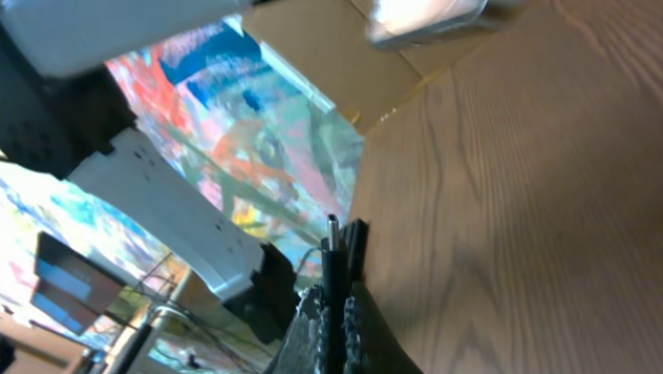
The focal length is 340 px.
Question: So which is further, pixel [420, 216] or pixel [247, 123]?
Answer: Pixel [247, 123].

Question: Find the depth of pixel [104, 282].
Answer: 1365 mm.

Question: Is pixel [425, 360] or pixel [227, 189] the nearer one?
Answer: Pixel [425, 360].

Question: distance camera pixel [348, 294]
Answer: 84 mm.

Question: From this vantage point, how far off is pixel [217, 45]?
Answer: 825 mm.

